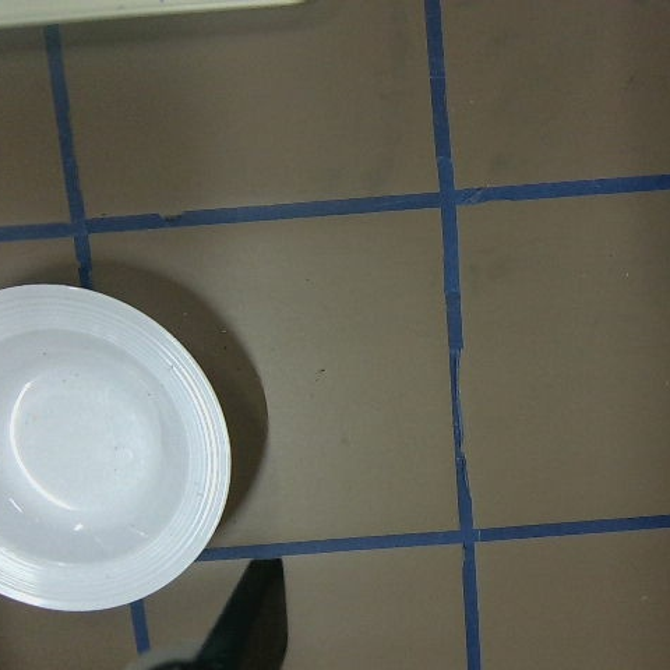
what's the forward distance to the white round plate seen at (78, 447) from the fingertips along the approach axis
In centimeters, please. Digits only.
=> 28.4
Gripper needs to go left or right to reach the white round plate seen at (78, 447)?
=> left
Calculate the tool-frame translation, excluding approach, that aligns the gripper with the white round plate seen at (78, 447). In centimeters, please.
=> left by 25.6 / down by 5.2
